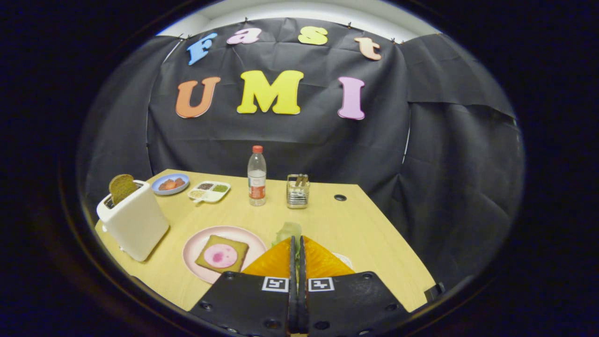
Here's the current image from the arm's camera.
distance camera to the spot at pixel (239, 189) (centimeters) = 64
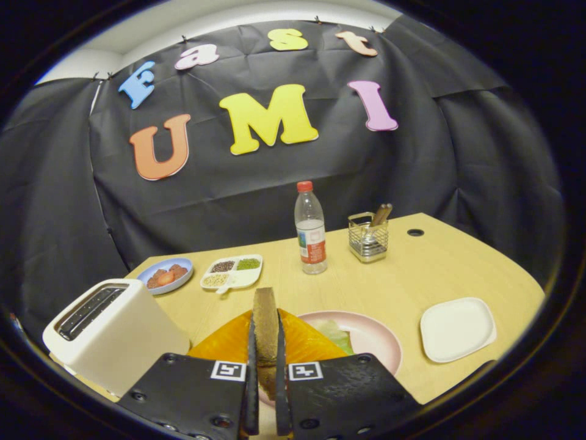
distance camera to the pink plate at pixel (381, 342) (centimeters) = 20
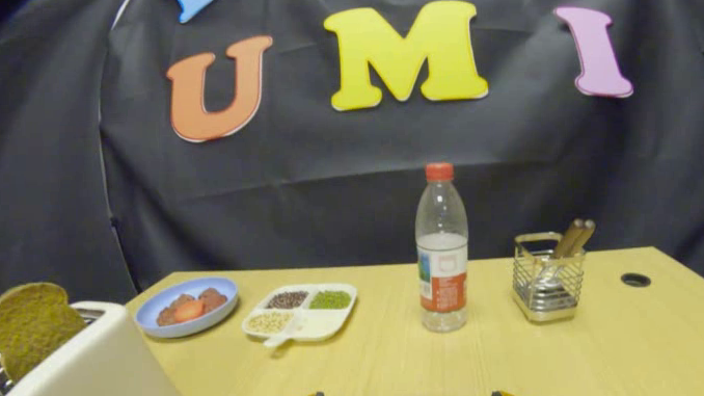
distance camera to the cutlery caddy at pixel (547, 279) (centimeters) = 36
